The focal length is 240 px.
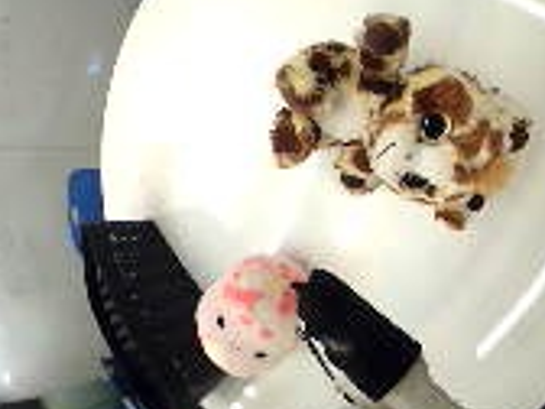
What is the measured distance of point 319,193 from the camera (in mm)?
229

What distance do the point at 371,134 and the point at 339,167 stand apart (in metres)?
0.05

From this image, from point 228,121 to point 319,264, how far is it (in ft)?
0.66

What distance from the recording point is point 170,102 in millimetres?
384

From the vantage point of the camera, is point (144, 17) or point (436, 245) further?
point (144, 17)

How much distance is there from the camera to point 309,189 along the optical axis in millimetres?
236

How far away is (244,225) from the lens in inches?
11.91

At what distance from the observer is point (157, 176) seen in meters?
0.44

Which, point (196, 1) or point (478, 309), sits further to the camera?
point (196, 1)

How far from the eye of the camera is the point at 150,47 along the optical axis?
42.5cm

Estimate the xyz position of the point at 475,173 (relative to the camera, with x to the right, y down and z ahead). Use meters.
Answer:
(0.107, -0.012, 0.104)

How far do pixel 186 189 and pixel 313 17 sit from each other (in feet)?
0.98

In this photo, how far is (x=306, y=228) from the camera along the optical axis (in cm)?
24.6

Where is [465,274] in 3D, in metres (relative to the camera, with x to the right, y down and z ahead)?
(0.147, 0.060, 0.156)

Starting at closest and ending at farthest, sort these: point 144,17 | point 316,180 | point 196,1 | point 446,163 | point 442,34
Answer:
point 446,163 → point 442,34 → point 316,180 → point 196,1 → point 144,17

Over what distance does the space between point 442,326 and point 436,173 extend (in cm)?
14.9

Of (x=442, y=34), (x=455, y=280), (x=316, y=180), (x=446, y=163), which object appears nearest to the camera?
(x=446, y=163)

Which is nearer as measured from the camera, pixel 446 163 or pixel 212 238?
pixel 446 163

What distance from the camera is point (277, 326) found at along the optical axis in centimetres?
18.9

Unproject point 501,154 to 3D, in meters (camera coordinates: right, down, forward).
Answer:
(0.123, -0.022, 0.097)

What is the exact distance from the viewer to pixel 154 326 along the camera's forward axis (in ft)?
1.00

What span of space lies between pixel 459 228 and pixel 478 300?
0.231ft

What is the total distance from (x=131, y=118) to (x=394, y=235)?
1.909 ft
